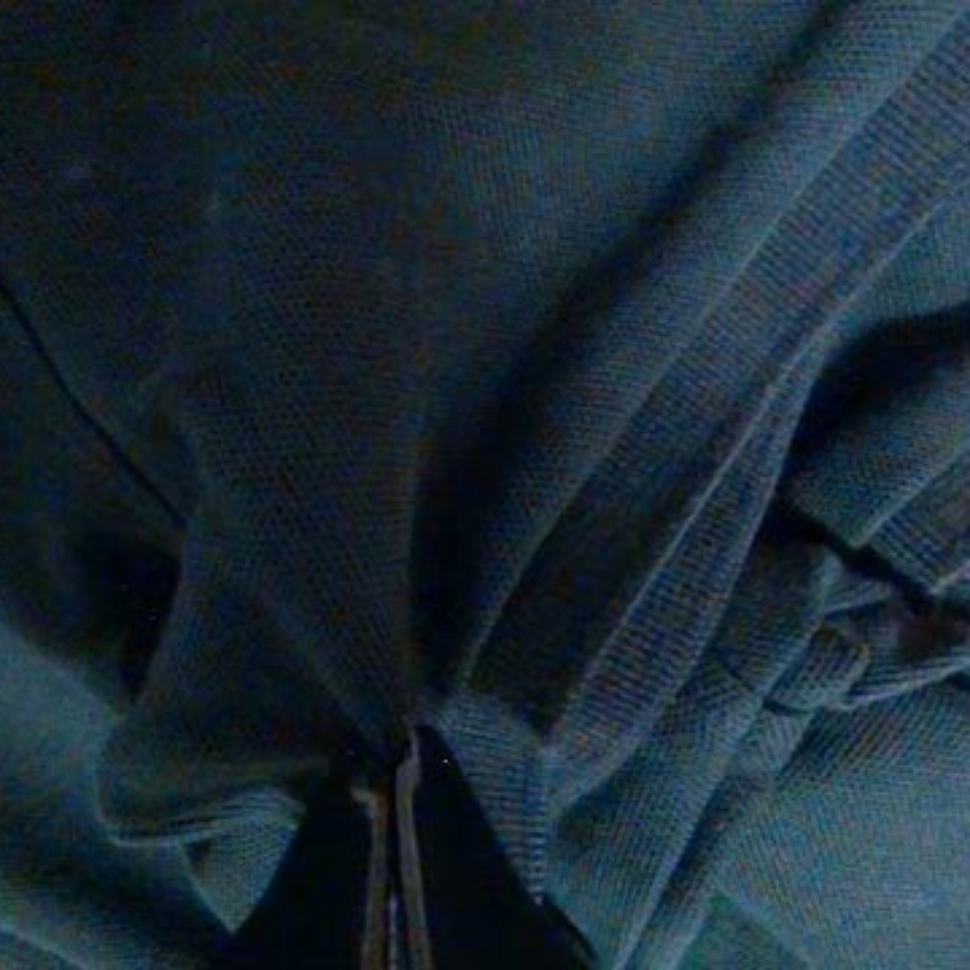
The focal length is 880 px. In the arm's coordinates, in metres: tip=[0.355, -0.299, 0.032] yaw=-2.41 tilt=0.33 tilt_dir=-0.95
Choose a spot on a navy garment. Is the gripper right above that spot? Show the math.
Navy garment: at (216, 386)
Where the gripper would land: (381, 764)
Error right in the image: about -0.017 m
Error up in the image: about 0.045 m
Image right, in the arm's axes = (cos(yaw), sin(yaw)) = (cos(-2.41), sin(-2.41)) = (-0.744, -0.668)
Image up, in the arm's axes = (-sin(yaw), cos(yaw)) = (0.668, -0.744)
Move = error right * image right + error up * image up = -0.017 * (-0.744, -0.668) + 0.045 * (0.668, -0.744) = (0.043, -0.022) m
Target = tip + move = (0.355, -0.299) + (0.043, -0.022) = (0.398, -0.321) m
Distance to move = sqrt(0.043^2 + (-0.022)^2) = 0.048 m
Lined up (within 0.02 m)? 0.048 >= 0.02, so no
